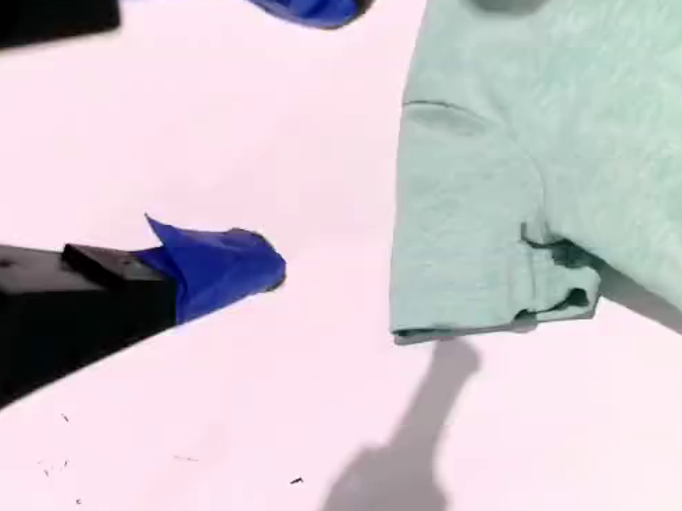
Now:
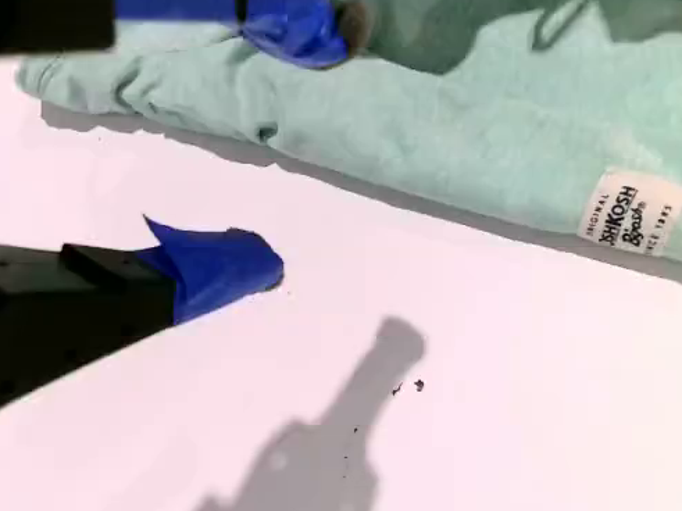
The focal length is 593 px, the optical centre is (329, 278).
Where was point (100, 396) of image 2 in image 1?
[458, 498]
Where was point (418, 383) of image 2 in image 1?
out of view
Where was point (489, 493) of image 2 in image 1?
out of view
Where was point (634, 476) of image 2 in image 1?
out of view
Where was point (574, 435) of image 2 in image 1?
out of view
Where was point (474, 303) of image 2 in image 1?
out of view
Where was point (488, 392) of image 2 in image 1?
out of view
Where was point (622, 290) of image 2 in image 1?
out of view
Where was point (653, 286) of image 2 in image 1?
out of view
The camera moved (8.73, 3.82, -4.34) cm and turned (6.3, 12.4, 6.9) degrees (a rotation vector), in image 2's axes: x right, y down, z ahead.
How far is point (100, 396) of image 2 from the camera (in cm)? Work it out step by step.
In image 1: (458, 498)
Lens distortion: too large to triangulate
Depth by eye ≈ 20.7 cm
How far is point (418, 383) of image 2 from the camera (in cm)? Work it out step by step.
In image 1: out of view, so can't triangulate
Depth by eye ≈ 16.5 cm
